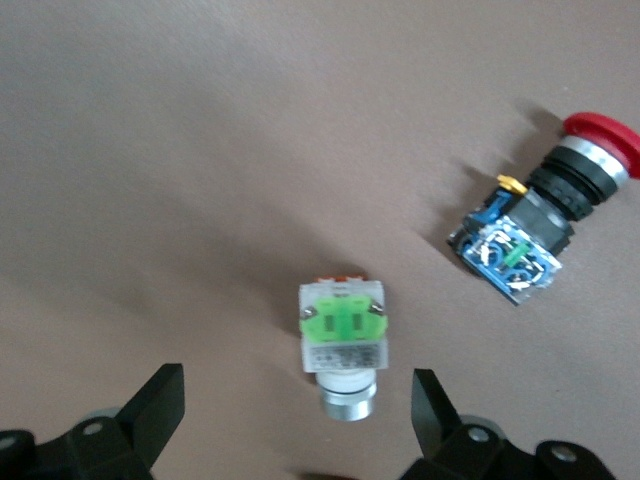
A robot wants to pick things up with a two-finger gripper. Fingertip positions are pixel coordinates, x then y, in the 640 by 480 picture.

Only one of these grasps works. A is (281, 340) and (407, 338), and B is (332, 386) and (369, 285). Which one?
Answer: A

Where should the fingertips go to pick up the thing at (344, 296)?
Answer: [[285, 339], [402, 338]]

